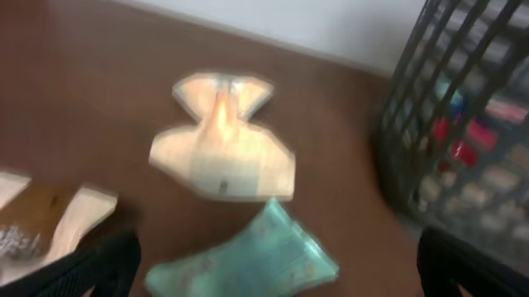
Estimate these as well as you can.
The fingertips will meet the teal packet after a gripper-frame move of 0 cm right, 10 cm down and 7 cm forward.
